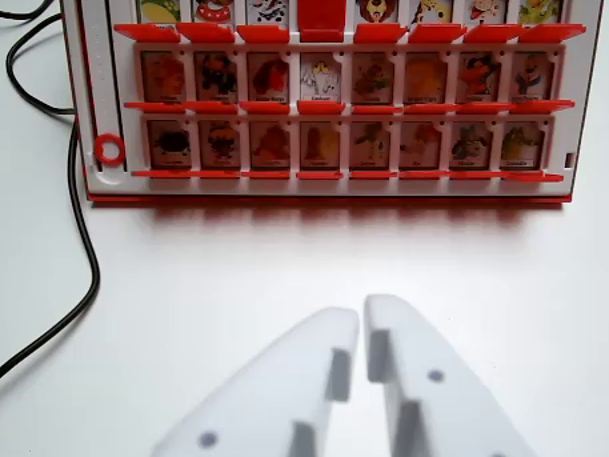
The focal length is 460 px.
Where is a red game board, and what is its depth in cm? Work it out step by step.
Pixel: (329, 87)
Edges: (72, 79), (589, 79)
Span in pixels = 589 − 72 = 517 px
True span ≈ 30.5 cm
Depth = focal length × true span / span in pixels = 460 × 30.5 / 517 = 27.1 cm
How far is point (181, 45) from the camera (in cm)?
26.7
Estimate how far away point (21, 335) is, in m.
0.252
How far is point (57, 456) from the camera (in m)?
0.221
